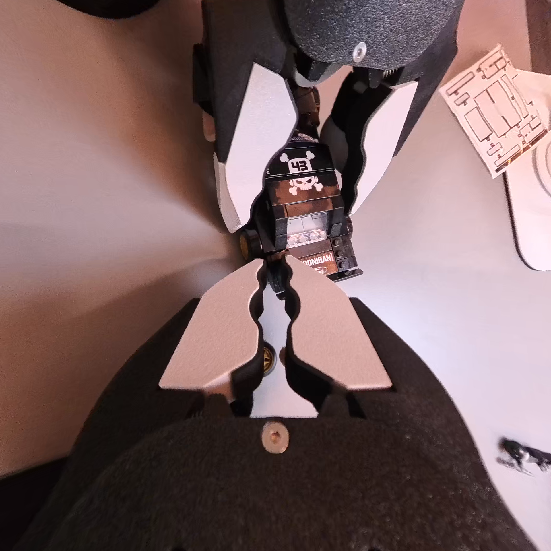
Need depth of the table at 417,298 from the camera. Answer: 20.5 cm
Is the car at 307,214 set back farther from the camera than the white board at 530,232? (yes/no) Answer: No
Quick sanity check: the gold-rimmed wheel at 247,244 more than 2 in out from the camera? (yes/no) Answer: Yes
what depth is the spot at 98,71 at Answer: 15.6 cm
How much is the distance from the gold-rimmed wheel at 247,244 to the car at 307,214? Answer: 4.2 cm
